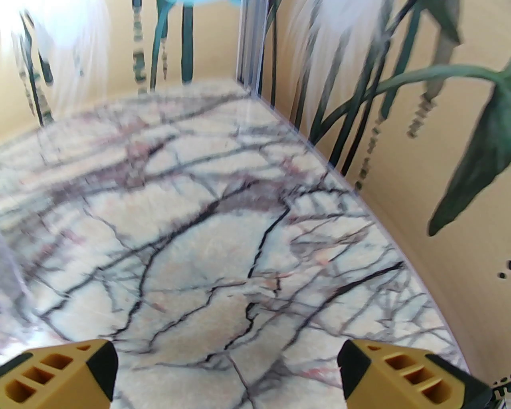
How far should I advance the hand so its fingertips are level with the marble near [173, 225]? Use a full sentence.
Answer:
In the pointing direction, the distance still to close between the jaws and the marble near [173, 225] is 15.0 cm.
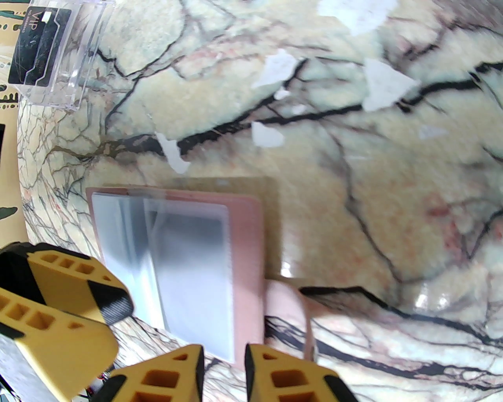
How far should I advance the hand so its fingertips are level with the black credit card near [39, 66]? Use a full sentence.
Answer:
In the pointing direction, the distance still to close between the jaws and the black credit card near [39, 66] is 15.6 cm.
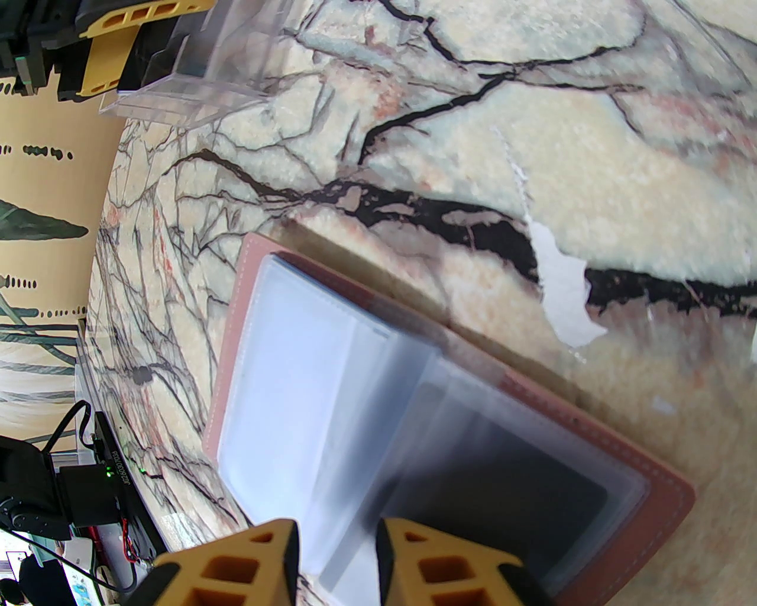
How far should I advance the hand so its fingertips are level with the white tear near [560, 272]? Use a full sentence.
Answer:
In the pointing direction, the distance still to close between the jaws and the white tear near [560, 272] is 1.6 cm.
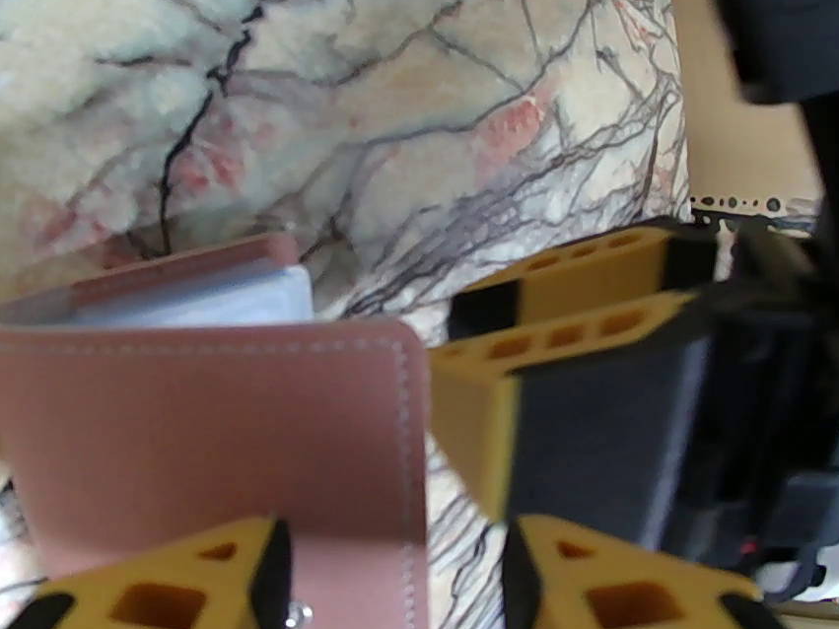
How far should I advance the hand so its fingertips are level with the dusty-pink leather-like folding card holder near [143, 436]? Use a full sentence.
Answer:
In the pointing direction, the distance still to close between the jaws and the dusty-pink leather-like folding card holder near [143, 436] is 0.5 cm.
